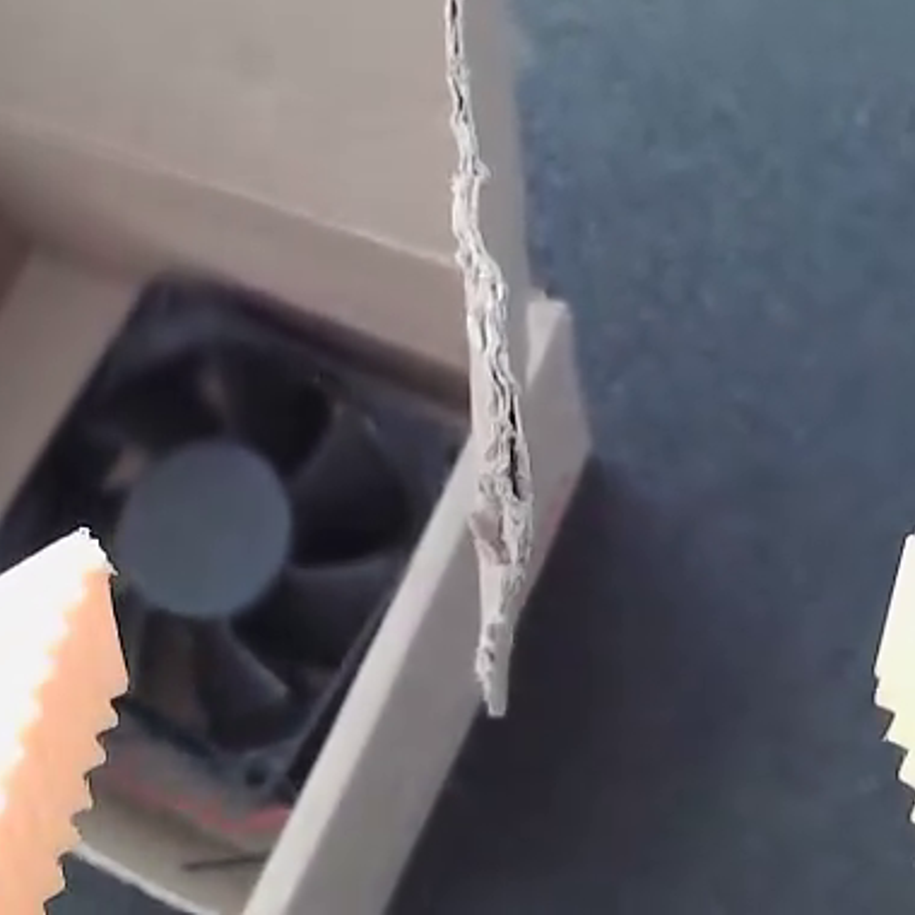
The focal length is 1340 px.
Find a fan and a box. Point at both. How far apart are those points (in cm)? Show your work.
Fan: at (251, 499), depth ~ 28.2 cm
Box: at (116, 10), depth ~ 21.0 cm
Difference in the image plane ~ 9.0 cm
Depth difference = 28.2 - 21.0 = 7.2 cm
Distance = sqrt(difference in the image plane**2 + depth difference**2) = sqrt(9.0**2 + 7.2**2) = 11.5 cm
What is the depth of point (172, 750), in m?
0.27
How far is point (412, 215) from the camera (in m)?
0.23
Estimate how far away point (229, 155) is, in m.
0.24
